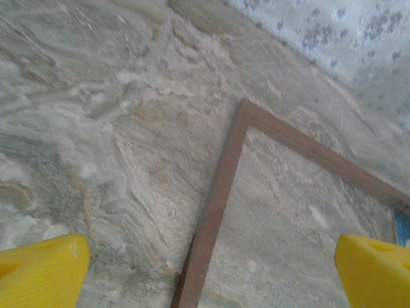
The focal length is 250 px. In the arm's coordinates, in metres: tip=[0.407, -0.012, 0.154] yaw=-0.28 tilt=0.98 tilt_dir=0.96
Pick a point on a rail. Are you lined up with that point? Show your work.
Rail: pixel (201, 259)
Going straight down, the gripper lands at: (140, 263)
Error right in the image ≈ 0.054 m
Error up in the image ≈ 0.005 m
Image right, in the arm's axes = (cos(yaw), sin(yaw)) = (cos(-0.28), sin(-0.28)) = (0.961, -0.276)
Image up, in the arm's axes = (-sin(yaw), cos(yaw)) = (0.276, 0.961)
Move = error right × image right + error up × image up = 0.054 × (0.961, -0.276) + 0.005 × (0.276, 0.961) = (0.053, -0.010) m
Target = tip + move = (0.407, -0.012) + (0.053, -0.010) = (0.460, -0.022) m
Length of the move = √(0.053² + (-0.010)²) = 0.054 m
Lined up (within 0.02 m)? 0.054 ≥ 0.02, so no
